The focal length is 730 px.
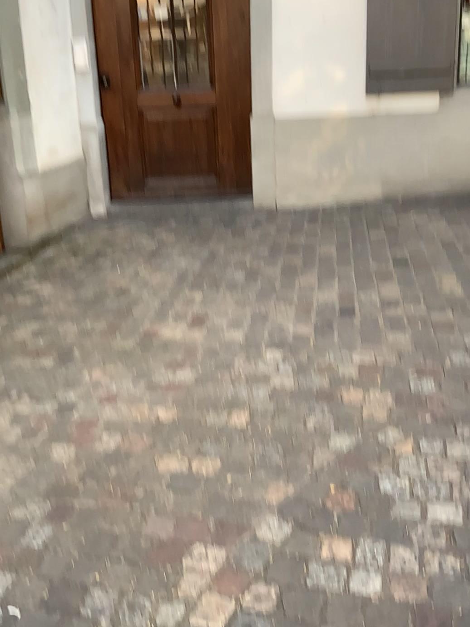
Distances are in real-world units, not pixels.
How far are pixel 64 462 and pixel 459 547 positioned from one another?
127cm

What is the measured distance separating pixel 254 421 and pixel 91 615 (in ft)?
3.15

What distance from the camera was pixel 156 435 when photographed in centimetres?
260

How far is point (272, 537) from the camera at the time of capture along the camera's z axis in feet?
6.89

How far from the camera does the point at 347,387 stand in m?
2.82

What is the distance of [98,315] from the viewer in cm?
365

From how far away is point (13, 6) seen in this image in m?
4.37

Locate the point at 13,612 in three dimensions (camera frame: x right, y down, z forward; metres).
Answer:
(-0.56, 0.75, 1.89)

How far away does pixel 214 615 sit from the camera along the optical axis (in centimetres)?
186

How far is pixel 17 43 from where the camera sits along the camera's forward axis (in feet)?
14.6

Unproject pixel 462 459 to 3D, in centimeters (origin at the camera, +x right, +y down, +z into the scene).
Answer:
(73, 46, 238)

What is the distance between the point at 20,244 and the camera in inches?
188

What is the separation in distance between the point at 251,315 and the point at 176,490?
1.35 m

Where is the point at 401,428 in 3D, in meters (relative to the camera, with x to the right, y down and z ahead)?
(0.57, 0.39, 2.54)

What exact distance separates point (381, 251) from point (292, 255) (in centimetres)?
51

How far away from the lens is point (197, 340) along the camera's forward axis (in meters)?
3.32

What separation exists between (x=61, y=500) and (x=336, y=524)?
2.78 feet
